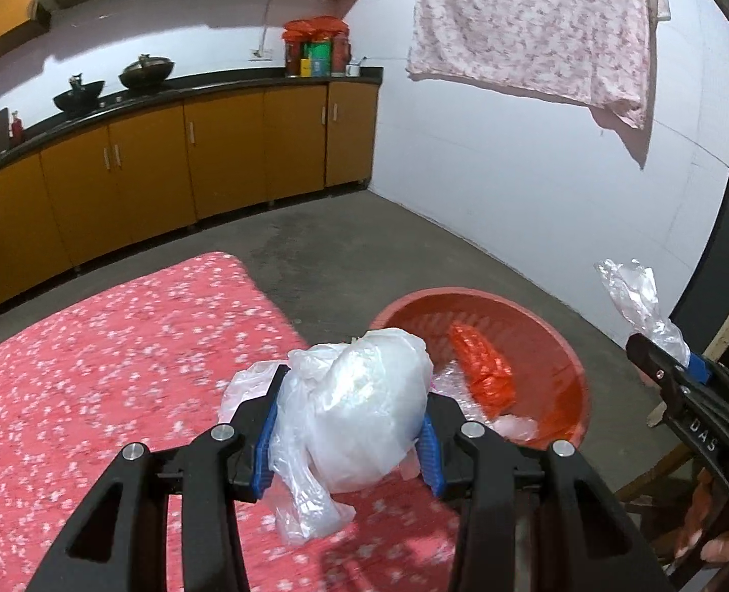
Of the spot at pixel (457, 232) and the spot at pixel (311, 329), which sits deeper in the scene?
the spot at pixel (457, 232)
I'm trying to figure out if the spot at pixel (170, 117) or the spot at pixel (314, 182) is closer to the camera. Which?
the spot at pixel (170, 117)
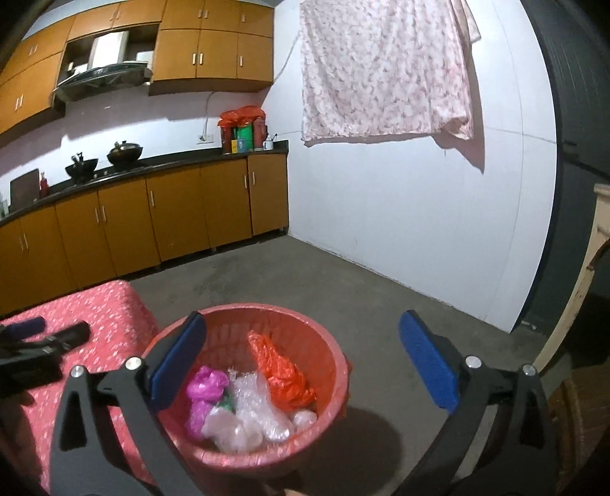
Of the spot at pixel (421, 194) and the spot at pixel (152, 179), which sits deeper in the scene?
the spot at pixel (152, 179)
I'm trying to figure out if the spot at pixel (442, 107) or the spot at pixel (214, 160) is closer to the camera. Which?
the spot at pixel (442, 107)
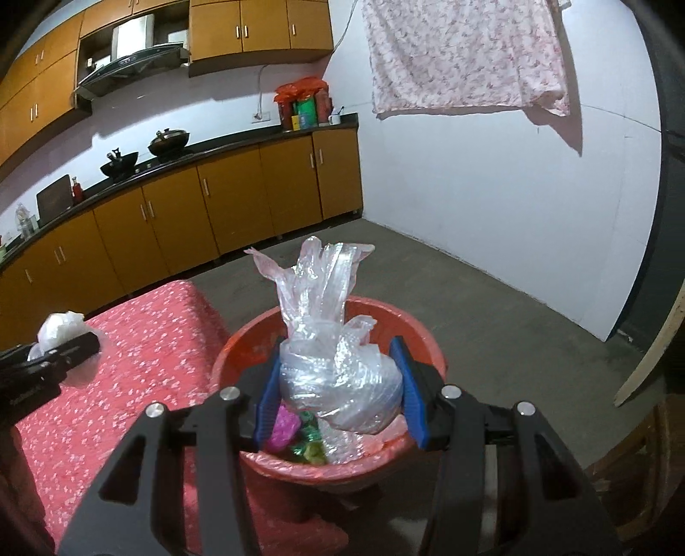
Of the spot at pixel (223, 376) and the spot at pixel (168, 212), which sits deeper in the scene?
the spot at pixel (168, 212)
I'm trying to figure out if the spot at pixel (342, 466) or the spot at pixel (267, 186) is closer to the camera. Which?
the spot at pixel (342, 466)
